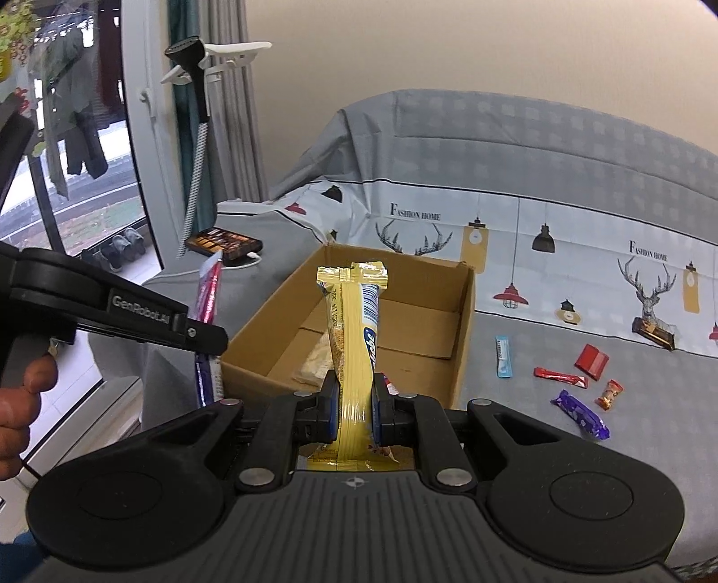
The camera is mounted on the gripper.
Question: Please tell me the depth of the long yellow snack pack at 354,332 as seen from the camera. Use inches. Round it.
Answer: 6 in, roughly.

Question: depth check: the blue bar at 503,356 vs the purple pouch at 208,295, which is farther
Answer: I think the blue bar.

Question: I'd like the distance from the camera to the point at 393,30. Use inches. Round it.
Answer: Roughly 29 in.

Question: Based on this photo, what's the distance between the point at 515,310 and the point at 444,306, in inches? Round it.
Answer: It comes to 7 in.

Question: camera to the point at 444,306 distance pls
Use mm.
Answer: 611 mm.

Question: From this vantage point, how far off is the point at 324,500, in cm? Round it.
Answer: The depth is 5 cm.

